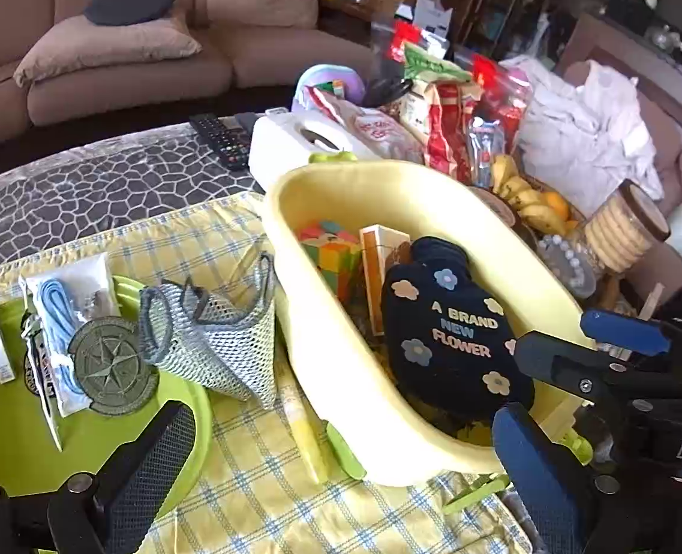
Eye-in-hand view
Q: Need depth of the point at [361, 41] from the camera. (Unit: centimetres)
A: It's 135 cm away.
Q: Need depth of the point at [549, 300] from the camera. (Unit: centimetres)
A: It's 28 cm away.
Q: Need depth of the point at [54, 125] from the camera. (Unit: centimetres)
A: It's 72 cm away.
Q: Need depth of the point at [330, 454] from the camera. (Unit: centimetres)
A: It's 28 cm away.
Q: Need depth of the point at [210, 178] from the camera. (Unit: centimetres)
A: It's 50 cm away.
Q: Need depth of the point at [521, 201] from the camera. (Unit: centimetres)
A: It's 49 cm away.
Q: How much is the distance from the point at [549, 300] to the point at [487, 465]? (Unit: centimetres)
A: Around 18 cm, point to point.
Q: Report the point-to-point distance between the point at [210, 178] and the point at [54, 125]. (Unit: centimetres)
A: ~69 cm
